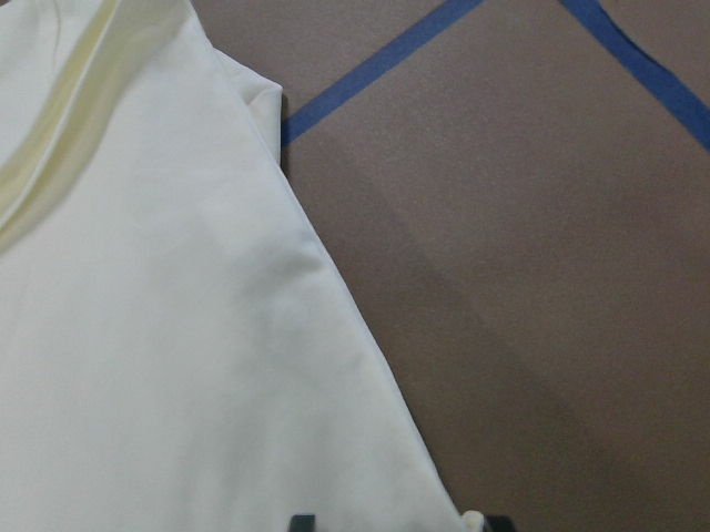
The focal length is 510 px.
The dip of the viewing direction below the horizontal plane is 70°.
